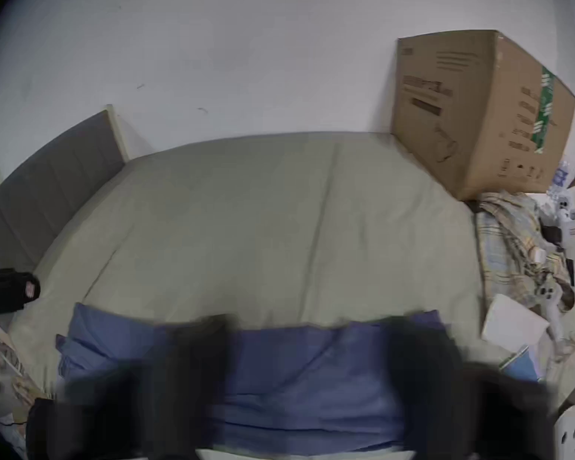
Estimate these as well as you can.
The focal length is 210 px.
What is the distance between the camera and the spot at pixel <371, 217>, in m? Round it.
0.43 meters from the camera.
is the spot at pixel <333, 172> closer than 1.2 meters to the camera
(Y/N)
Y
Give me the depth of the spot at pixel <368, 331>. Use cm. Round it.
25 centimeters or so.
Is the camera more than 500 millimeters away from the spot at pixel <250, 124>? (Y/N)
Y
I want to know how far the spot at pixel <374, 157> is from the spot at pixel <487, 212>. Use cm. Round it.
Estimated: 42 centimeters.
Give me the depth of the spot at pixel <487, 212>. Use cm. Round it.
37 centimeters.
